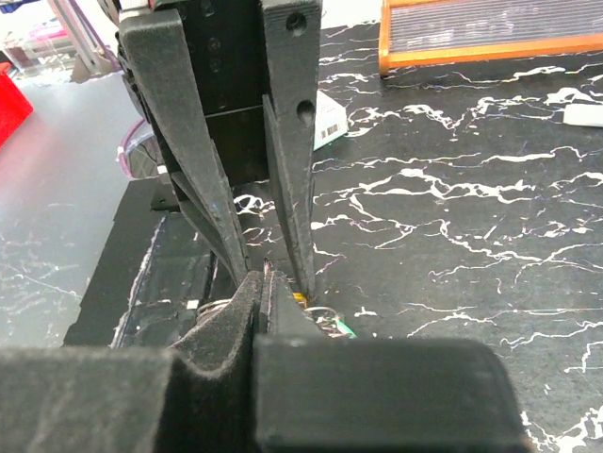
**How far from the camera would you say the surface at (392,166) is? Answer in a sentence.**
The estimated depth of the surface at (392,166) from the camera is 0.416 m.

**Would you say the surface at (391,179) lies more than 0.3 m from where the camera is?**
Yes

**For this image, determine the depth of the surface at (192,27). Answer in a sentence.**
The distance between the camera and the surface at (192,27) comes out to 0.151 m.

